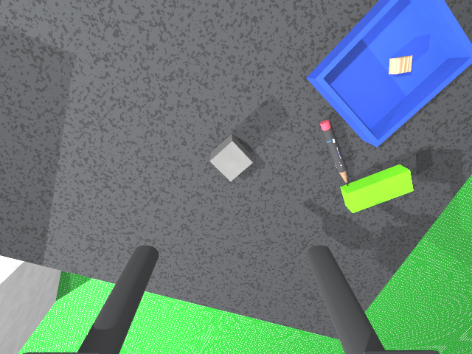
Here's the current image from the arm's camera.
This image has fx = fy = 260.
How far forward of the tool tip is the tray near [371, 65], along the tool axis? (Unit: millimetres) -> 301
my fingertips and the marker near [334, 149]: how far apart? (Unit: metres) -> 0.335
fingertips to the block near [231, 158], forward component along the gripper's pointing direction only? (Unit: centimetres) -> 25.3
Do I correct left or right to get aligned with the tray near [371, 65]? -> right
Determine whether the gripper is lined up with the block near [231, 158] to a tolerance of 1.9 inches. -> Yes
